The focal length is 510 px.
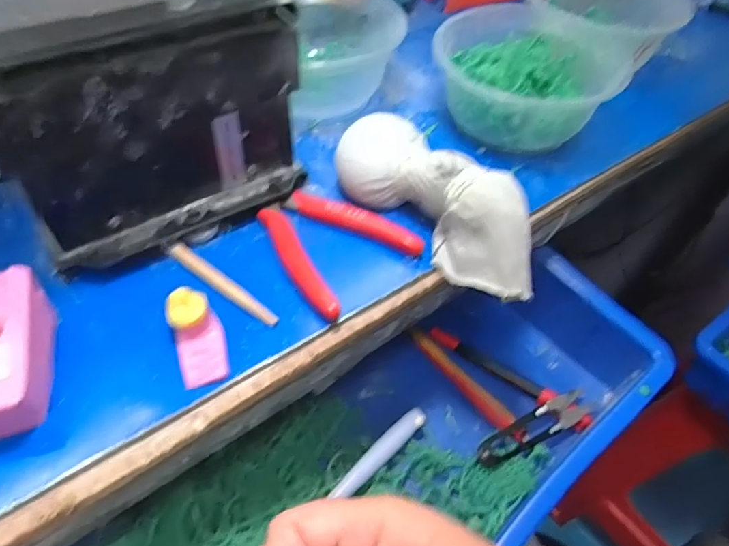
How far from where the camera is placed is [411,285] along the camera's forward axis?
1.002ft

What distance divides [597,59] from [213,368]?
1.147 feet

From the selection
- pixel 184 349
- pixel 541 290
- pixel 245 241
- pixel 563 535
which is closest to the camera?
pixel 184 349

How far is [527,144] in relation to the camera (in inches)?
14.35

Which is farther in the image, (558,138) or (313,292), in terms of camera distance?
(558,138)

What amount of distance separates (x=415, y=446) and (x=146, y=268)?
223 millimetres

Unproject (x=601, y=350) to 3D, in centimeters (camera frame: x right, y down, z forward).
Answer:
(18.6, 6.1, 40.4)

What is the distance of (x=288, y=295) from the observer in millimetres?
291

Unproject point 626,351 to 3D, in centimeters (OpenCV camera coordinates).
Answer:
(19.4, 5.8, 38.2)

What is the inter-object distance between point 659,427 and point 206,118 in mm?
699

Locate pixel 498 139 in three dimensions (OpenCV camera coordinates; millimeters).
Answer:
(96, -96, 367)

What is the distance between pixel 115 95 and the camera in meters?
0.240

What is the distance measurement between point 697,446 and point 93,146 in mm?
748

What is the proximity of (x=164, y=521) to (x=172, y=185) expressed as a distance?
0.207 m

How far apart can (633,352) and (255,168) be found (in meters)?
0.297

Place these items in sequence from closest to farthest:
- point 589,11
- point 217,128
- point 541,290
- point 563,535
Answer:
point 217,128, point 541,290, point 589,11, point 563,535

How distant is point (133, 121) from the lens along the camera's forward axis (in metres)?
0.253

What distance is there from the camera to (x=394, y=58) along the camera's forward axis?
46.5cm

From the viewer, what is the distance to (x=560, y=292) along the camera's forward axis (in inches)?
15.86

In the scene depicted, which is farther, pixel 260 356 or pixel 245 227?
pixel 245 227

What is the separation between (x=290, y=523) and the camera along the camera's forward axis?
180 millimetres

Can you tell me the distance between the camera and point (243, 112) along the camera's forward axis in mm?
288

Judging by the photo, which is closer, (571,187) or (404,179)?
(404,179)
